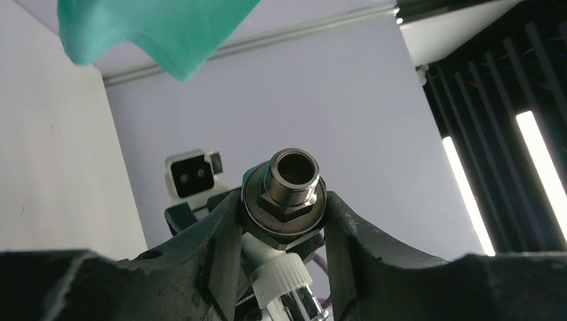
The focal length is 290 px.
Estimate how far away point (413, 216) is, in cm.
86.3
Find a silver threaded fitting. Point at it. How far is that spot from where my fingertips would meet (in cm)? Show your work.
Where the fingertips would meet: at (284, 197), depth: about 14.9 cm
Silver threaded fitting: at (286, 184), depth: about 11.1 cm
Forward = object depth - fingertip depth = 11.1 - 14.9 = -3.8 cm
Right of the fingertips: about 0.1 cm
Down from the fingertips: about -1.0 cm
Total distance = sqrt(forward^2 + right^2 + down^2) = sqrt((-3.8)^2 + 0.1^2 + (-1.0)^2) = 3.9 cm
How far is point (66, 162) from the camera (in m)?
0.52
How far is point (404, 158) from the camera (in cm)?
88.9
